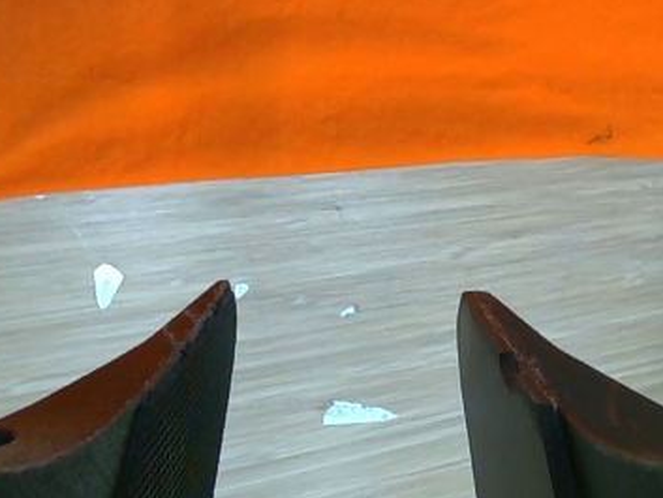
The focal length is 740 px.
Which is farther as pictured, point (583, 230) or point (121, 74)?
point (583, 230)

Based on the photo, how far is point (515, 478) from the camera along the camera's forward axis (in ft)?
0.318

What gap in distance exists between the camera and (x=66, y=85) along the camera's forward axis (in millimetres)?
218

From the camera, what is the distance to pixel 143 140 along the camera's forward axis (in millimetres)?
234

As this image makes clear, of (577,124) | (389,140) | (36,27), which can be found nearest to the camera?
(36,27)

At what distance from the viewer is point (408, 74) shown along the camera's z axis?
0.834 feet

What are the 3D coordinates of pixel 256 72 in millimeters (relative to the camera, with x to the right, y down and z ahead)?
(-24, -57, 237)

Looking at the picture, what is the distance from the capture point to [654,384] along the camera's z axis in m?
0.390

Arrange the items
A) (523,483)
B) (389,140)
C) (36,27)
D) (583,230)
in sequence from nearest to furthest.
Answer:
(523,483), (36,27), (389,140), (583,230)

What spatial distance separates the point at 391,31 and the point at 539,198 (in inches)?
4.05

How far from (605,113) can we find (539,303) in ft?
0.298

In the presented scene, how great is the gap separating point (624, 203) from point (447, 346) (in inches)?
4.00

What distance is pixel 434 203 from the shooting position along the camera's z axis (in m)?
0.286

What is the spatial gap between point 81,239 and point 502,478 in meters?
0.176

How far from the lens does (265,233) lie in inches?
10.47

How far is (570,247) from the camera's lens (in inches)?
12.69

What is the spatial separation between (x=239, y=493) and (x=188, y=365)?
0.748 feet

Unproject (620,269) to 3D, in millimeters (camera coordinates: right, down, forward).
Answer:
(136, 10, 341)

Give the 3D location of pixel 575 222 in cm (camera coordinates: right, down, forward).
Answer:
(10.7, -1.2, 31.7)

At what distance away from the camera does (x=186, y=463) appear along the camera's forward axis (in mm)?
106

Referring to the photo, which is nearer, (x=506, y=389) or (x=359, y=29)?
(x=506, y=389)

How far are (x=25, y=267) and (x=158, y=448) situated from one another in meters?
0.168
